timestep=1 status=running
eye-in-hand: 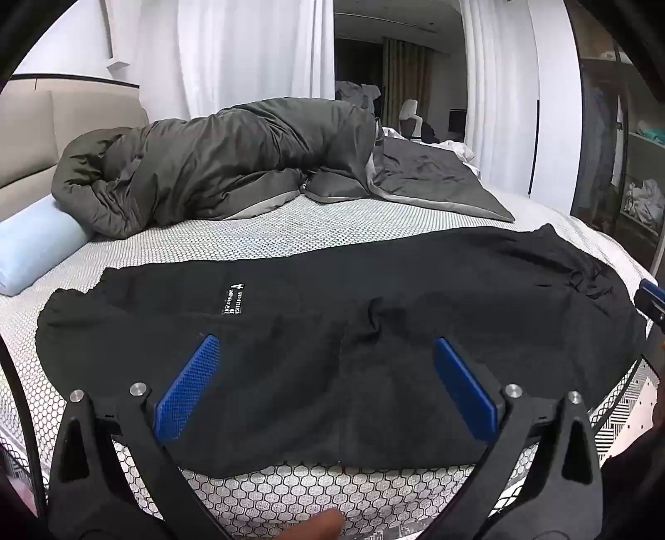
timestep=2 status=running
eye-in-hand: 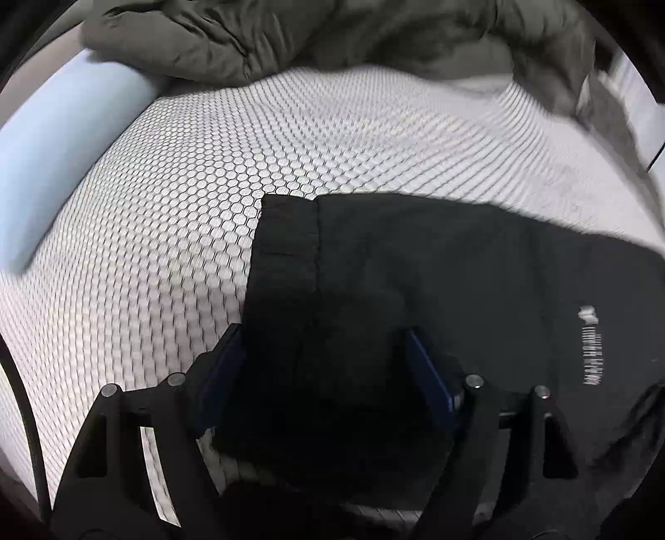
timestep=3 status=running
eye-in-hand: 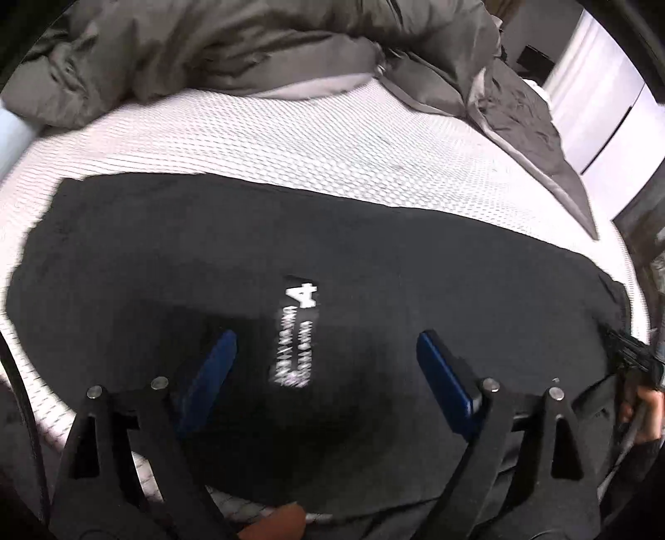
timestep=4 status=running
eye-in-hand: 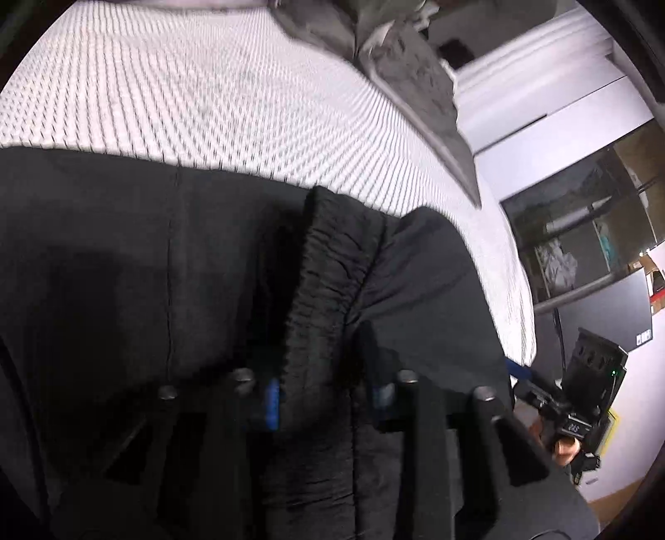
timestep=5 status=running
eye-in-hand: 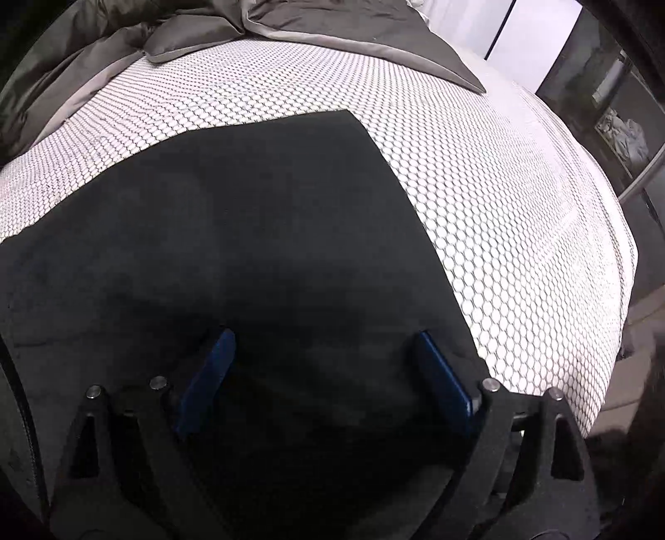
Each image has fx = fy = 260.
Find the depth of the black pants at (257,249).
124 millimeters

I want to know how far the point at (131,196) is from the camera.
127 millimeters

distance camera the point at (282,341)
106 millimeters

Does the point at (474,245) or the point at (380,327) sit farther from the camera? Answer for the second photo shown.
The point at (474,245)

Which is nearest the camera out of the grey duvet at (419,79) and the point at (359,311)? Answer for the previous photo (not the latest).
The point at (359,311)

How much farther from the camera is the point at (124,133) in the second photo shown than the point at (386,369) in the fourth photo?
138 millimeters

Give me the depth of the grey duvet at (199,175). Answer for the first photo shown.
578 millimeters

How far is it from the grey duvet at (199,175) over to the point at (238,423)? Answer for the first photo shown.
612 millimeters

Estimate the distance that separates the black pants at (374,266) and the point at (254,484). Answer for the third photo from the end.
178 millimeters

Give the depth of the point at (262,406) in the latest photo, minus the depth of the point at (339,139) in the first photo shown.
-691 millimeters

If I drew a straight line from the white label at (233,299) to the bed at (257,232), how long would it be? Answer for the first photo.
266 millimeters

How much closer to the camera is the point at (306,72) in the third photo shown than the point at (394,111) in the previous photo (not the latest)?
156 millimeters

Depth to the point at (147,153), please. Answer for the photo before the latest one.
111 millimeters

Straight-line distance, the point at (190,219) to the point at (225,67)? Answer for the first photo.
2043 millimeters

